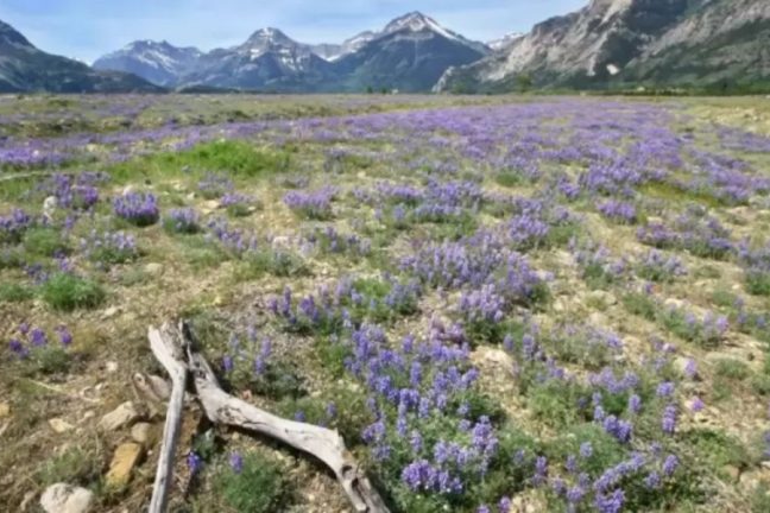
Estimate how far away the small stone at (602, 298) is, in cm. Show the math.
Endpoints: (588, 295), (617, 301)
Real size ≈ 41.3 cm
Size in pixels = √((617 - 588)² + (301 - 295)²) = 30 px
Focal length ≈ 520 px
Depth = focal length × real size / size in pixels = 520 × 41.3 / 30 = 715.9 cm
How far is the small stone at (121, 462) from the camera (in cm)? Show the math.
Endpoints: (132, 441), (113, 489)
Real size ≈ 40.5 cm
Size in pixels = √((132 - 113)² + (489 - 441)²) = 52 px
Depth = focal length × real size / size in pixels = 520 × 40.5 / 52 = 405.0 cm
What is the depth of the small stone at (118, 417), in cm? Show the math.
Endpoints: (101, 429), (135, 406)
Real size ≈ 35.7 cm
Size in pixels = √((135 - 101)² + (429 - 406)²) = 41 px
Depth = focal length × real size / size in pixels = 520 × 35.7 / 41 = 452.8 cm
